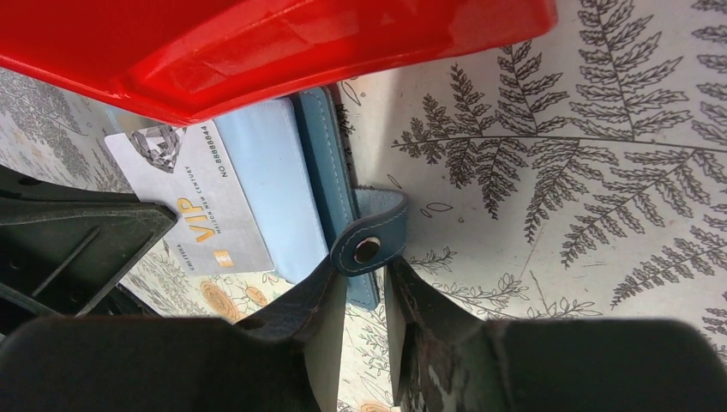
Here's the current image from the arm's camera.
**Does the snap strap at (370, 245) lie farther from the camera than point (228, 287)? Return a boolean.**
False

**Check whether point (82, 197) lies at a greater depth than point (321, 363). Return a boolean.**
True

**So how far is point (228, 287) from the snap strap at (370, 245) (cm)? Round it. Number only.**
17

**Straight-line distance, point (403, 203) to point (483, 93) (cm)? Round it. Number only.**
5

